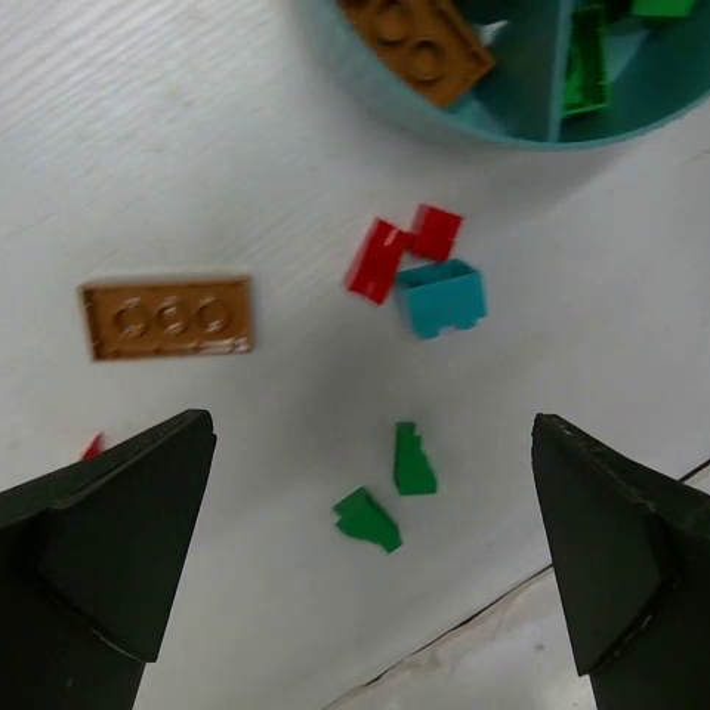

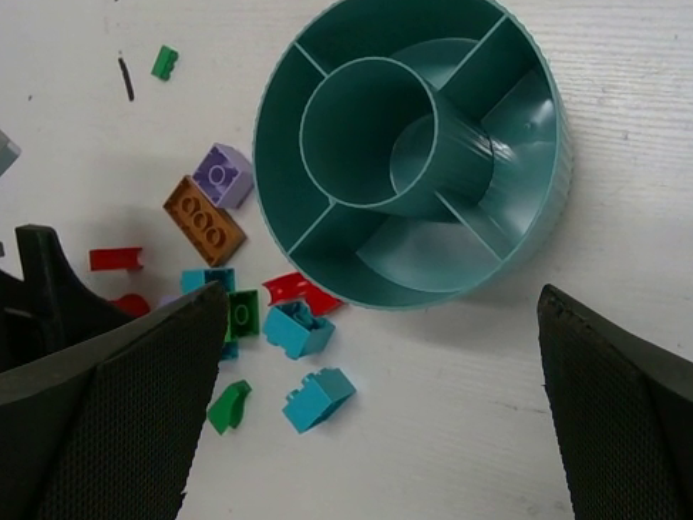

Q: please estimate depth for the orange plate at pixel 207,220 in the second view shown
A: 39.1 cm.
